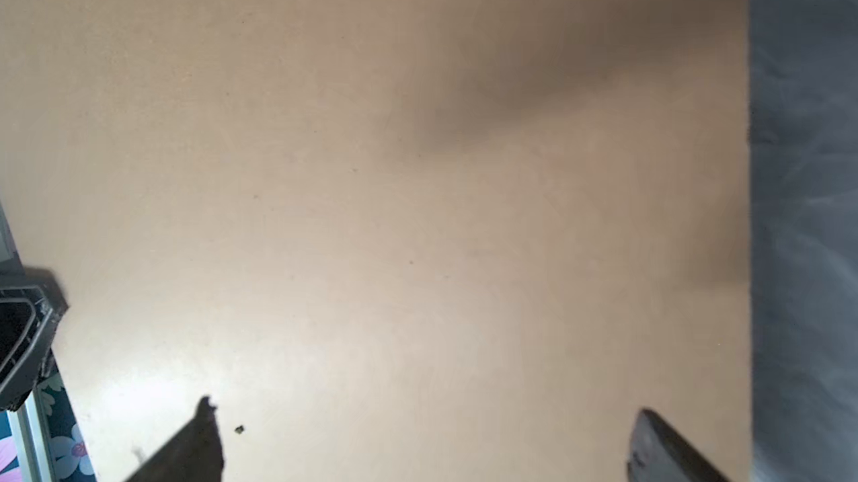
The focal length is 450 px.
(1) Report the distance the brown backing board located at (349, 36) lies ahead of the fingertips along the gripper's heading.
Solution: 7.1 cm
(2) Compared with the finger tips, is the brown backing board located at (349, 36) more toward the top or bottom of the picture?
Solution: top
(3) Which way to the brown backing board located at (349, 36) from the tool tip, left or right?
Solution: left
